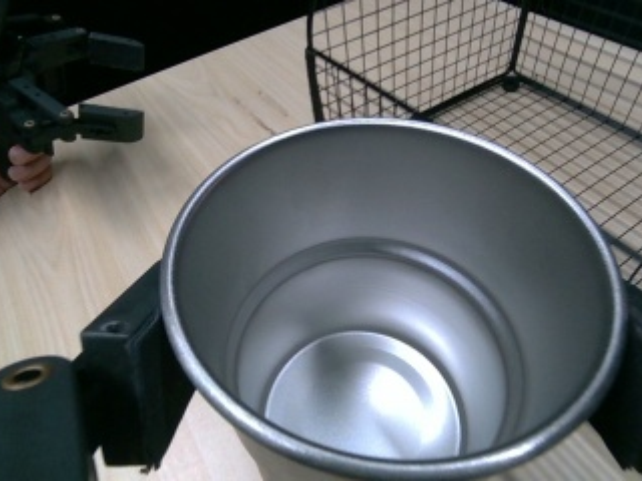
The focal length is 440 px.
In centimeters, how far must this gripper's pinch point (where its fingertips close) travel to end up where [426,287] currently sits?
1.8

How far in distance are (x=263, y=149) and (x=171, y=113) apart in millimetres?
383

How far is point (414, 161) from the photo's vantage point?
9.4 centimetres

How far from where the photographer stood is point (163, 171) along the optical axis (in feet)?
1.216

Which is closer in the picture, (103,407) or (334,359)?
(103,407)

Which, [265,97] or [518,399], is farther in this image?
[265,97]

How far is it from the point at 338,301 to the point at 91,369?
73 mm

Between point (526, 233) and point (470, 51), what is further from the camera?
point (470, 51)

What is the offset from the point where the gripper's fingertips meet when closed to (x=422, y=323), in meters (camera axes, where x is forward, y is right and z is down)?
(0.009, 0.017, 0.017)

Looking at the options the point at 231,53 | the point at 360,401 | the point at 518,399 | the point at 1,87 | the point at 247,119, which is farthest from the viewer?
the point at 231,53

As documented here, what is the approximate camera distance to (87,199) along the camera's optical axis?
35.7cm

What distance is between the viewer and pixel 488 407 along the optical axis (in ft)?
0.323

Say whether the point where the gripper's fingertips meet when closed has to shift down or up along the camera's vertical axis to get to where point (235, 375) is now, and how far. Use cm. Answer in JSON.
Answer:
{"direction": "down", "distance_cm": 2.3}

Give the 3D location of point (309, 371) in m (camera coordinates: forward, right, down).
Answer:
(0.123, -0.003, 0.037)

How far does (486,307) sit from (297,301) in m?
0.048

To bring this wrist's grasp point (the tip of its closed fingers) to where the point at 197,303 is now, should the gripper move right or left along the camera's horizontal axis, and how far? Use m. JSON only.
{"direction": "left", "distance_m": 0.033}

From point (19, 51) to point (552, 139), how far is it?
1.291 ft

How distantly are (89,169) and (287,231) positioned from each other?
0.347 m

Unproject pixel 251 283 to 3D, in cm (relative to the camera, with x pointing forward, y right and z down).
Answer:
(10.0, -1.6, 1.0)

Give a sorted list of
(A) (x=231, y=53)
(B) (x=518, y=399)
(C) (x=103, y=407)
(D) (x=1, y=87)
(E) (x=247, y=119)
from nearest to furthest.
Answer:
(C) (x=103, y=407) < (B) (x=518, y=399) < (D) (x=1, y=87) < (E) (x=247, y=119) < (A) (x=231, y=53)

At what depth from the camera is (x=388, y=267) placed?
11.7cm

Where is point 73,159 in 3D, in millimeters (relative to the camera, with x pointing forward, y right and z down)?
(395, -223, -73)

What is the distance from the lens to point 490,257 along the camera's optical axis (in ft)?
0.310

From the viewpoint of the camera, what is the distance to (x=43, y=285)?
302mm

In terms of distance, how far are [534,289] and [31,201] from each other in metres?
0.398

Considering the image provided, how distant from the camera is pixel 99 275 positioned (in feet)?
0.993

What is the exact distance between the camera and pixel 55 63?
0.338m
